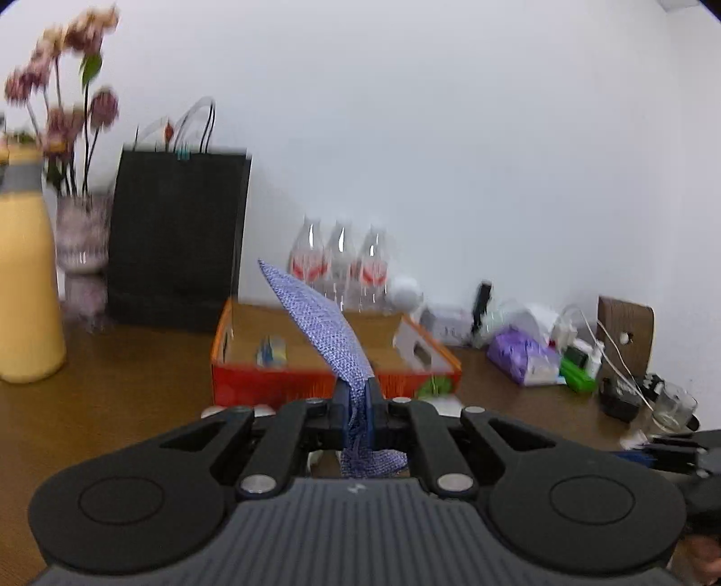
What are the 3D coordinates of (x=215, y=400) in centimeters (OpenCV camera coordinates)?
(-17.3, 11.7, 37.1)

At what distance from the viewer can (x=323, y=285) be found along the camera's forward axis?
2.205ft

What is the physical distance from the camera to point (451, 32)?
22.88 inches

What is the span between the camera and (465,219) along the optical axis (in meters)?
0.745

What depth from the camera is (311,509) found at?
52mm

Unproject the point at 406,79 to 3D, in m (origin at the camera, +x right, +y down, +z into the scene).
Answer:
(0.104, -0.484, 0.609)

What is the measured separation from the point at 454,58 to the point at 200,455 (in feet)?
2.783

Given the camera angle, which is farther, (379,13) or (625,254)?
(625,254)

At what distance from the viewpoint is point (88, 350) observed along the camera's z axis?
1.365 feet

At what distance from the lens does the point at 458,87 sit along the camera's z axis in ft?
2.075

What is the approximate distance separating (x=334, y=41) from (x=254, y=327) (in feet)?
1.994

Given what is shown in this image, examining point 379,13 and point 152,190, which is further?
point 379,13

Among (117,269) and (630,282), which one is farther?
(630,282)

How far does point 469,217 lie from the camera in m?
0.745

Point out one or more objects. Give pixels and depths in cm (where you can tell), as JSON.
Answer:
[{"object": "blue-and-white woven cloth", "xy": [315, 320]}, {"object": "open orange cardboard box", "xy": [288, 383], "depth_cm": 38.5}]

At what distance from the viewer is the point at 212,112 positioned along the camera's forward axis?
1.814ft

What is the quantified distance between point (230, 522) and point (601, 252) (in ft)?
3.848

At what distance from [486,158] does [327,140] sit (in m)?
0.374
